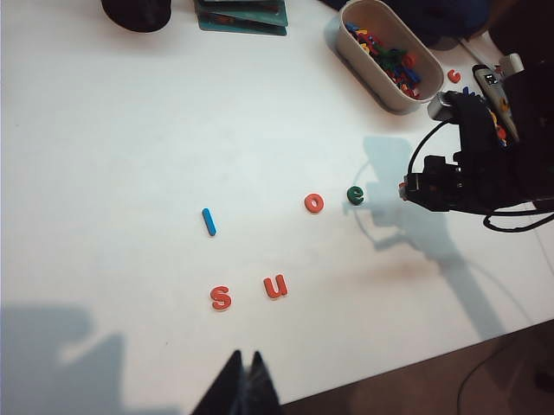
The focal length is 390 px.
Moving straight along its axis, the tool tip reaches the level of the tiny blue magnet at (206, 213) after 12 inches.
Centering the tool tip on the tiny blue magnet at (206, 213) calls for a sideways translation of 3 inches to the left.
